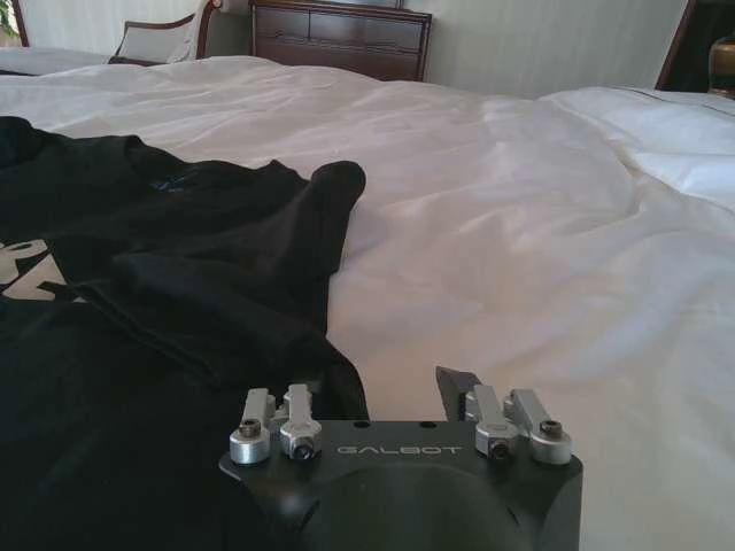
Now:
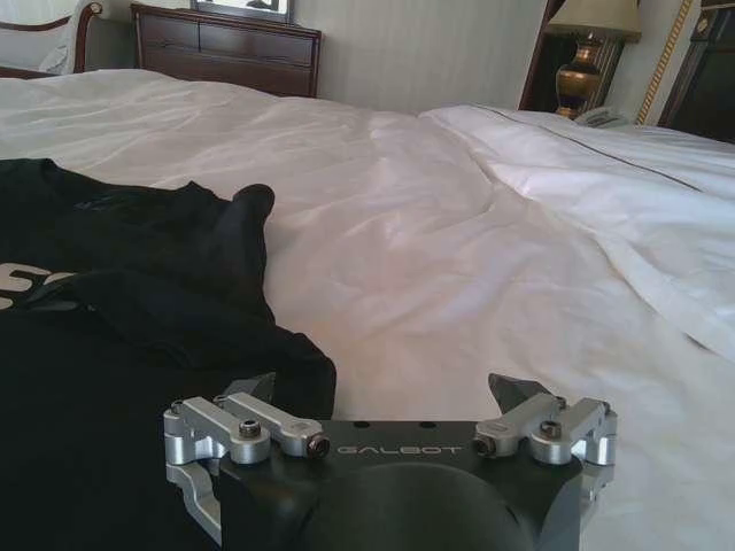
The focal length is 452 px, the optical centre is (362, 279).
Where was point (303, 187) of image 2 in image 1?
[406, 174]
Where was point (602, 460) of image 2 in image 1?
out of view
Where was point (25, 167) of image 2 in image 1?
[110, 143]
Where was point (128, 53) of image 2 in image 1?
[243, 45]
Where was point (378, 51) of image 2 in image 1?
[492, 34]
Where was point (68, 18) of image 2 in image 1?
[193, 16]
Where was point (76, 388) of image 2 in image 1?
[83, 430]
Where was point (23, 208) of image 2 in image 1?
[99, 187]
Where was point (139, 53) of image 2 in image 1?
[253, 44]
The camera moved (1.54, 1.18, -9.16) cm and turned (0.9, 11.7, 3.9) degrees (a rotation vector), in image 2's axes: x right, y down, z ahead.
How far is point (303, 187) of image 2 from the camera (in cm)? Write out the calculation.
Match in image 1: (406, 174)
Lens distortion: small
Without the rotation = (406, 174) rotated by (-0.9, -11.7, -3.9) degrees = (306, 182)
Shift in y = 182 - 187 = -5 px, too small to triangulate
Depth by eye ≈ 63.5 cm
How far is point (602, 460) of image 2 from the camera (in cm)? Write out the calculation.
Match in image 1: out of view, so can't triangulate
Depth by eye ≈ 15.3 cm
